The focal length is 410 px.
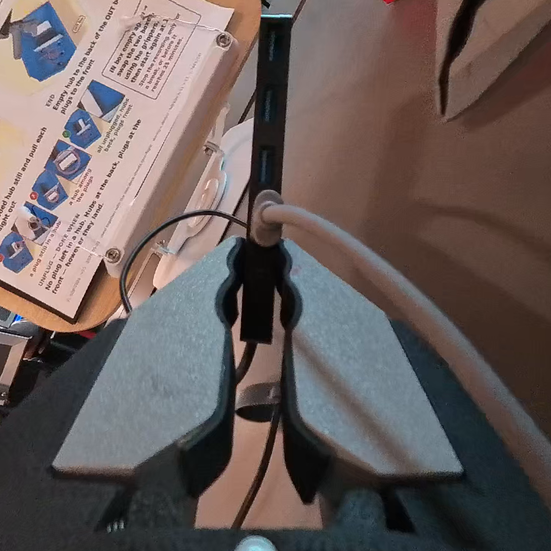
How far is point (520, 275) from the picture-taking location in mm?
150

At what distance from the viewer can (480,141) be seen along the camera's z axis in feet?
0.628

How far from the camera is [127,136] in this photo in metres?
0.329

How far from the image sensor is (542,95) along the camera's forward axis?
0.578 feet

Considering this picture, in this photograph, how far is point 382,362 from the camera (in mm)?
84

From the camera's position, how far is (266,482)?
0.679 ft

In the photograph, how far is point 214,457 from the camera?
73mm

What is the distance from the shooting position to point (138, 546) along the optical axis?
0.165ft

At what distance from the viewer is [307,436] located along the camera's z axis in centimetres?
6.9
